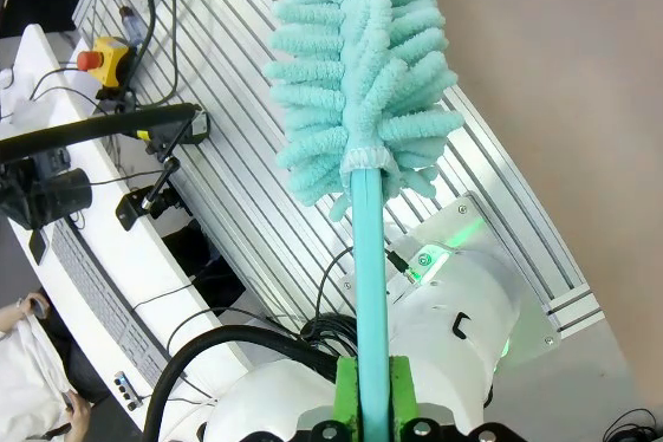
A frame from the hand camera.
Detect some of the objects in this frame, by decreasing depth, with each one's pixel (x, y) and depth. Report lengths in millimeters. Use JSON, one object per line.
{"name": "gray keyboard", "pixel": [97, 288], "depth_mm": 779}
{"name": "clear plastic bottle", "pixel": [135, 27], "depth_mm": 625}

